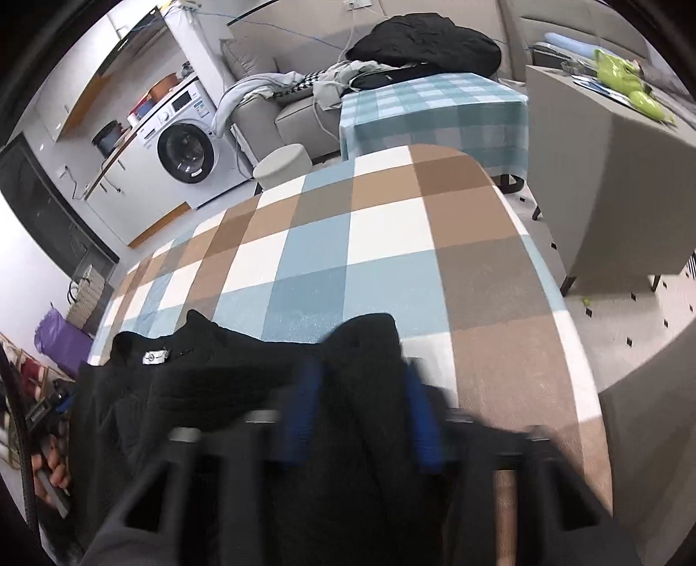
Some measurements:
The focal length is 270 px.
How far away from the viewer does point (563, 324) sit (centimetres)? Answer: 12.7 centimetres.
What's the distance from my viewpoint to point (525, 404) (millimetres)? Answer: 113 millimetres.
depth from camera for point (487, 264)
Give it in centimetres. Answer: 16.9 centimetres.
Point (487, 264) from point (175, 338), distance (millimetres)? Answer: 293 millimetres.
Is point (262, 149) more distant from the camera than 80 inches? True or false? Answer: False.
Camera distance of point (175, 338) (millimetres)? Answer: 227 millimetres.
